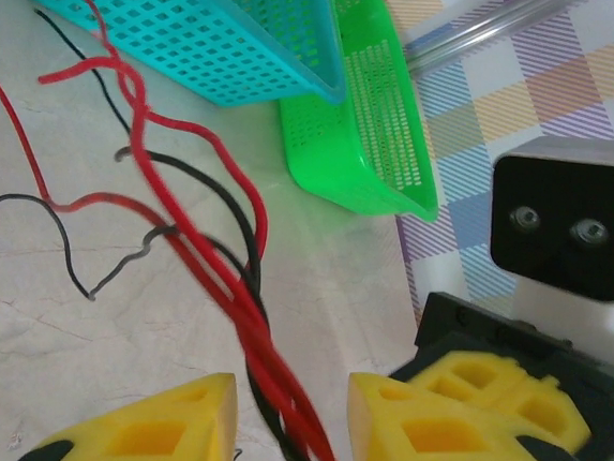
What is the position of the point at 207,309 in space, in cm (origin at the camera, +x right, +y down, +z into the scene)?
(-7.1, 5.6, 29.8)

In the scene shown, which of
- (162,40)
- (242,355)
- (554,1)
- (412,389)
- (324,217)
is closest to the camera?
(412,389)

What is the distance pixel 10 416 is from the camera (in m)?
0.178

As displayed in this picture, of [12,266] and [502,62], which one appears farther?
[502,62]

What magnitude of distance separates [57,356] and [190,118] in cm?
20.7

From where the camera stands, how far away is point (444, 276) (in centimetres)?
75.2

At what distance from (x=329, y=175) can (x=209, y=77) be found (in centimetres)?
15.6

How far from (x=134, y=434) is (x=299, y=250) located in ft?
1.185

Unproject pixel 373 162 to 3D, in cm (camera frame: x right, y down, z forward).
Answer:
(9.6, -9.9, 62.1)

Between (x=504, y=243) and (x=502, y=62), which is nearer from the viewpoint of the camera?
(x=504, y=243)

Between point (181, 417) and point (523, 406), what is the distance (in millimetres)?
87

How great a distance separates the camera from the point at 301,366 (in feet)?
1.241

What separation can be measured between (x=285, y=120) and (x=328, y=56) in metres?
0.098

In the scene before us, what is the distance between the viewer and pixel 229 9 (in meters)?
0.223

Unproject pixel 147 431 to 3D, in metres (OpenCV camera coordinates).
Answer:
(-0.027, 0.034, 0.070)

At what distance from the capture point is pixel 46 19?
0.246 metres

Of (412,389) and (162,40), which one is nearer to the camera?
(412,389)

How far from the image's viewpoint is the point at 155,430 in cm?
7.0

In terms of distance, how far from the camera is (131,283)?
0.250 m

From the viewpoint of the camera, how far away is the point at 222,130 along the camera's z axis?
0.372 meters

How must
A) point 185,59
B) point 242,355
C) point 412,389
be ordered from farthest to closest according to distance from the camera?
point 242,355 → point 185,59 → point 412,389

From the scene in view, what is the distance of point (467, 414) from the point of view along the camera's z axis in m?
0.071

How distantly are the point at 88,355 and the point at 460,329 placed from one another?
0.603 feet
